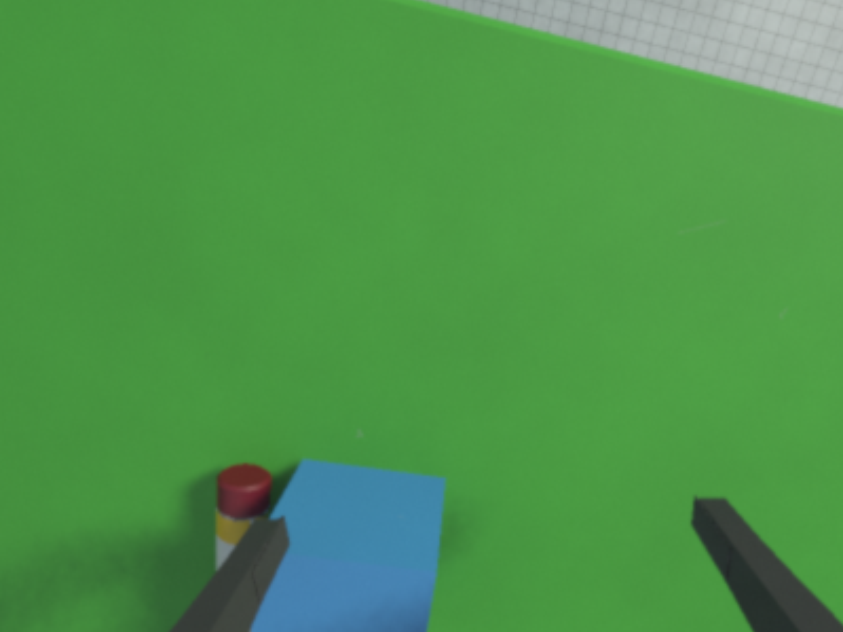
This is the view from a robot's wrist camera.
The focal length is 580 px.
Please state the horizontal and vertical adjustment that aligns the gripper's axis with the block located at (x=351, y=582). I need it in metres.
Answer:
0.034 m to the left and 0.019 m down
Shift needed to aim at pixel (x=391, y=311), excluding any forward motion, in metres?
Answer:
0.026 m to the left and 0.038 m up
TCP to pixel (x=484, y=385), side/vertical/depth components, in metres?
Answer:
0.000 m to the left, 0.016 m up and 0.046 m forward
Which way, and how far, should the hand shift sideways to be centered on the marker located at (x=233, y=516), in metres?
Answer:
0.075 m to the left
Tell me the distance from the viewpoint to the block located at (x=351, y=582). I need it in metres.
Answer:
about 0.143 m
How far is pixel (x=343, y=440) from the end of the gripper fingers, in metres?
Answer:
about 0.064 m
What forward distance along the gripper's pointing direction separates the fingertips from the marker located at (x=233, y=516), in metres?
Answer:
about 0.032 m
